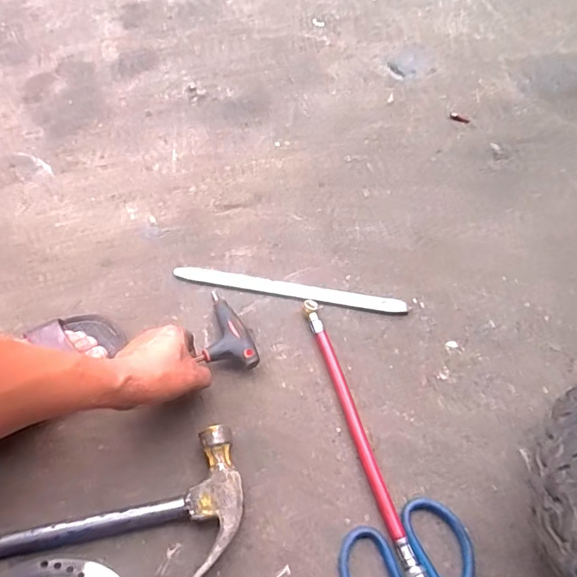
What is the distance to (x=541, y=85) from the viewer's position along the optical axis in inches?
33.69

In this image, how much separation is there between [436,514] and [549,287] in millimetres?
330

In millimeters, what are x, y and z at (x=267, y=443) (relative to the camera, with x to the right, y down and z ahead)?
(-22, 165, 548)

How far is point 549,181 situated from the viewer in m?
0.759

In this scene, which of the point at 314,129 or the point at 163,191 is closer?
the point at 163,191

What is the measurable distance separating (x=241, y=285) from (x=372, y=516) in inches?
11.74

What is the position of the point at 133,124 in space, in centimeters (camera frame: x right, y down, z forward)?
(-22.7, -24.0, 75.3)

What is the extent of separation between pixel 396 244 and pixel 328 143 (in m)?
0.194

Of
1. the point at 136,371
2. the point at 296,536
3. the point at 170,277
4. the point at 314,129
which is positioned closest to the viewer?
the point at 136,371

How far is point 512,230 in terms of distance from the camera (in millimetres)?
709

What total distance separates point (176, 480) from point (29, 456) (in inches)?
6.06

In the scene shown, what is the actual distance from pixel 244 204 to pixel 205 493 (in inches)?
14.62

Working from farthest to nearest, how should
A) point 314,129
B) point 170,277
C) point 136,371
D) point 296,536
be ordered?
point 314,129
point 170,277
point 296,536
point 136,371

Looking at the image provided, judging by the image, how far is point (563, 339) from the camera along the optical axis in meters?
0.628

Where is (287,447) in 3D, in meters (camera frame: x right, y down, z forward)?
(-0.001, 0.170, 0.547)

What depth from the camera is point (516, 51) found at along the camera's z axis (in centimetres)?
88.5

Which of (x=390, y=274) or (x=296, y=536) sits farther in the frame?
(x=390, y=274)

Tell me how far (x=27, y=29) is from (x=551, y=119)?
865mm

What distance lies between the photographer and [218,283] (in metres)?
0.633

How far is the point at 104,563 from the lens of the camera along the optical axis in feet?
1.580

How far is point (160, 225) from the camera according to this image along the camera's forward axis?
0.669m

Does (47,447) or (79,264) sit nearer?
(47,447)

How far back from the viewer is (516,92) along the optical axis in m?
0.844
